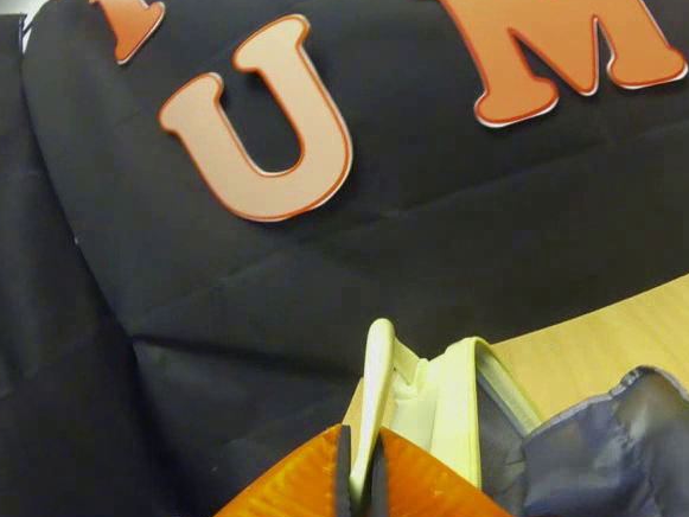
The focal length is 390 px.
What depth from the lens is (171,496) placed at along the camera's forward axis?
0.45m

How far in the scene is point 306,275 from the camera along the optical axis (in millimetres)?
566

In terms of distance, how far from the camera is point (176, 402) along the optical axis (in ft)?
1.79

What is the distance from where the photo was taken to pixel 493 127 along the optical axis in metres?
0.43

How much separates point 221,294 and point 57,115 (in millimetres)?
521

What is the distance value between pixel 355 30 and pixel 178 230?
425 millimetres

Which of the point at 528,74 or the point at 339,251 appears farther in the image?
the point at 339,251

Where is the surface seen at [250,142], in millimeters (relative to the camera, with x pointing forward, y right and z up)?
(502, -135, 187)

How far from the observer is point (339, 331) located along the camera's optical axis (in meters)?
0.58

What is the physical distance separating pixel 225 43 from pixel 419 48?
27.6cm

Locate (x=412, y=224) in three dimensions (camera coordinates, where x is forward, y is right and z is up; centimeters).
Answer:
(51.9, 9.5, 5.4)

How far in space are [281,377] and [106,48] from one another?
738mm

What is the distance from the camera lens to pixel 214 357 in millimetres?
577

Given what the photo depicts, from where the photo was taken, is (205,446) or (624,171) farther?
(205,446)

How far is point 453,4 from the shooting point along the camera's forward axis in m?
0.36

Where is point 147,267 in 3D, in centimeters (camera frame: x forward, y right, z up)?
(56.6, -32.9, -1.6)

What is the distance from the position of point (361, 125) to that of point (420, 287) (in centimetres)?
28.1

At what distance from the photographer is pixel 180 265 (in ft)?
1.85

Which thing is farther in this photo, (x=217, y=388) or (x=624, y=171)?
(x=217, y=388)

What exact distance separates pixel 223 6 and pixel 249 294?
1.695 ft

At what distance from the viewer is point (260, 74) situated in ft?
1.49
